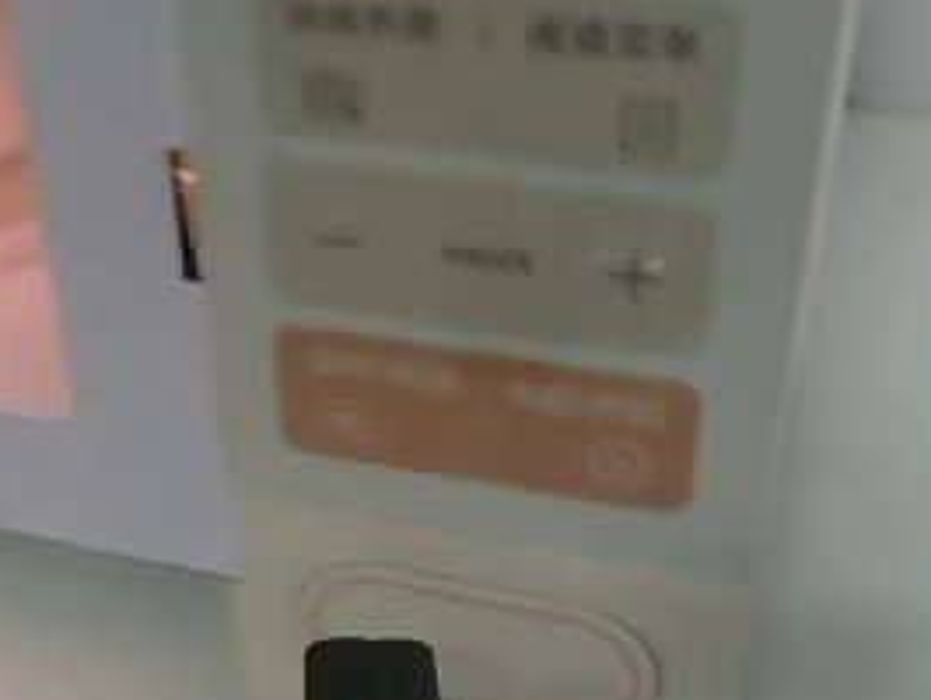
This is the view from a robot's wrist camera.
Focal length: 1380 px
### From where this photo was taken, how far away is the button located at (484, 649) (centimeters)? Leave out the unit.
21

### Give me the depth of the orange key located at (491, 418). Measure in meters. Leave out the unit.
0.19

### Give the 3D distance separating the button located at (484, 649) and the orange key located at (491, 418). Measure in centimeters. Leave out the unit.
5

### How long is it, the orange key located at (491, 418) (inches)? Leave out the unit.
2

